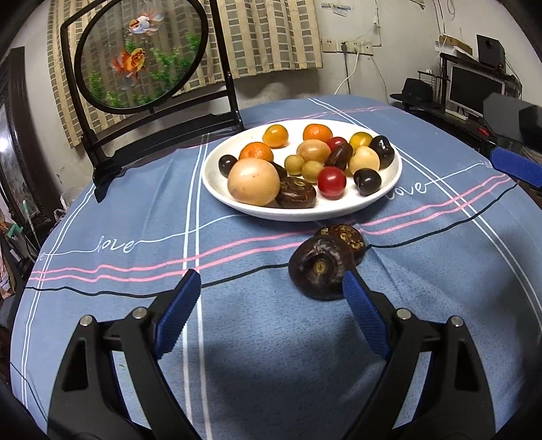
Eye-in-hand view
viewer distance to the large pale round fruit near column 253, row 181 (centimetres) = 16.9
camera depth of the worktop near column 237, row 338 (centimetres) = 12.6
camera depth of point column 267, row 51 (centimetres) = 75.8
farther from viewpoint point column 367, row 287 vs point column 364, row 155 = point column 364, row 155
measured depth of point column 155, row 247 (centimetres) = 20.0
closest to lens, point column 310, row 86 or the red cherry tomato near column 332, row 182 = red cherry tomato near column 332, row 182
